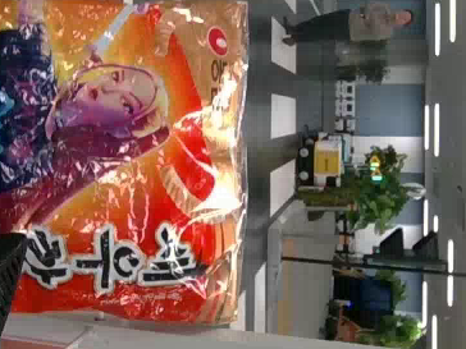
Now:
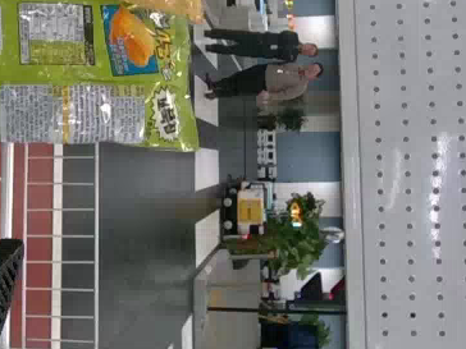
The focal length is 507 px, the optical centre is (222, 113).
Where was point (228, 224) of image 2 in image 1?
[304, 175]
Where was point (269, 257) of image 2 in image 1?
[346, 210]
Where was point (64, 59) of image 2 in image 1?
out of view
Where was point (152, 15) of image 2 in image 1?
out of view
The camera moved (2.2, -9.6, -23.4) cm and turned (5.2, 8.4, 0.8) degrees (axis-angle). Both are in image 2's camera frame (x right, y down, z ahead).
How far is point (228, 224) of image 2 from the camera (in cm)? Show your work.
In image 1: (304, 175)
Lens distortion: small
Without the rotation = (304, 175) rotated by (-5.2, -8.4, -0.8) degrees = (231, 221)
Parallax in x = 231 - 228 = 3 px, too small to triangulate
Depth ≈ 667.4 cm
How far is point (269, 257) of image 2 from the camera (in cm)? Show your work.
In image 1: (346, 210)
Lens distortion: small
Without the rotation = (346, 210) rotated by (-5.2, -8.4, -0.8) degrees = (273, 254)
Parallax in x = 273 - 269 = 4 px, too small to triangulate
Depth ≈ 672.7 cm
